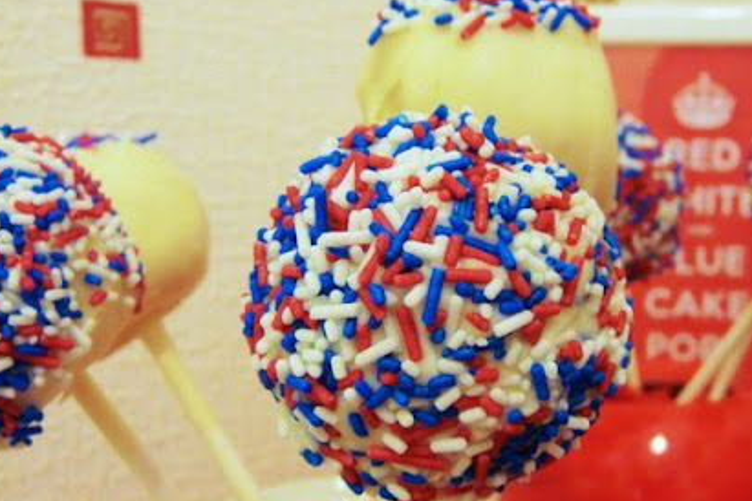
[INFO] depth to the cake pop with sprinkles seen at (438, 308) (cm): 14.6
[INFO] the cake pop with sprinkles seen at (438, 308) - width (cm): 4.2
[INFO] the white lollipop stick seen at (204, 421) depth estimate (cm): 19.9
